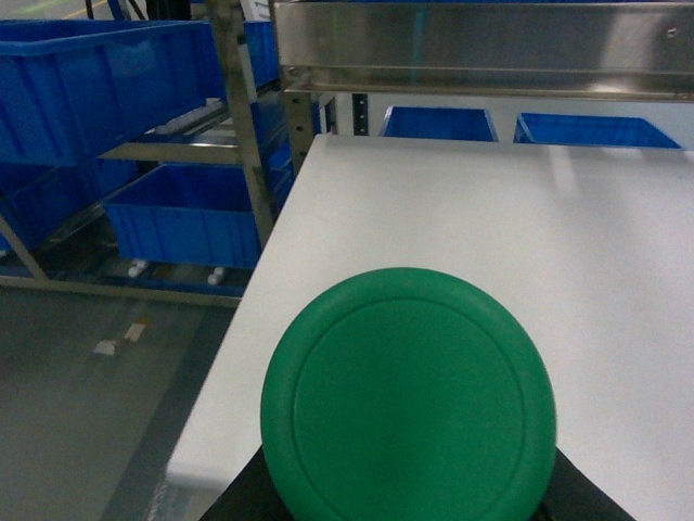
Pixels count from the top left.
[request] Which of the green button at column 409, row 396 or pixel column 55, row 103 is the shorter distance from the camera?
[reply] the green button at column 409, row 396
[request] Which of the white desk at column 510, row 207 or pixel column 399, row 335 is the shorter distance from the camera?
[reply] pixel column 399, row 335
[request] Which of pixel column 127, row 325 or pixel column 319, row 187 is the shorter distance from the camera?
[reply] pixel column 319, row 187
[request] Which of pixel column 621, row 410 or pixel column 349, row 194 is the shorter distance from the camera?
[reply] pixel column 621, row 410
[request] Along the viewing direction, how far away is pixel column 465, row 180 (cm)? Roughly is fine.
[reply] 55 cm
[request] Could you work out the distance between pixel column 127, row 325 and the green button at column 409, row 396 (cm)? Roughly is fine.
[reply] 155 cm
[request] Determine the distance from the white desk at column 510, row 207 to pixel column 399, row 335. (Unit: cm) Roughly is fine.
[reply] 48 cm
